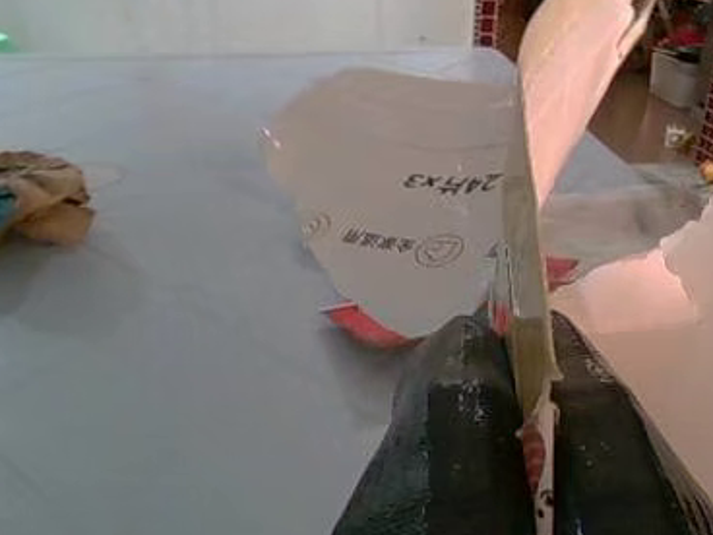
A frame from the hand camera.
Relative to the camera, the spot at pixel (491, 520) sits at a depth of 5.9 cm.
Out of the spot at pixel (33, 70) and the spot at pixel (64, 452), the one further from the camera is the spot at pixel (33, 70).
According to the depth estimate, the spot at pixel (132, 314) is 37.8 cm from the camera.
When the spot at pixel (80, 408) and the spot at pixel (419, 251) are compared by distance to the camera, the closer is the spot at pixel (419, 251).
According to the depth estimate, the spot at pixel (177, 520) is 25.8 cm from the camera.
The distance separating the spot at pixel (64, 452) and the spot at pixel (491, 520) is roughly 26.0 cm.
